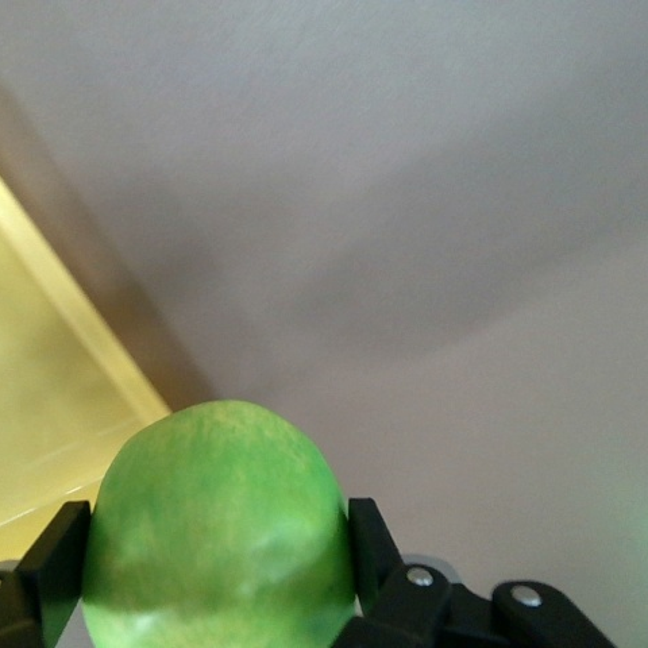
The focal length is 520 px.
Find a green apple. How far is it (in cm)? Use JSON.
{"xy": [219, 547], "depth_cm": 12.0}
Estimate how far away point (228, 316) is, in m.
0.291
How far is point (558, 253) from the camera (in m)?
0.281
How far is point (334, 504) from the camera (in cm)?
14.3
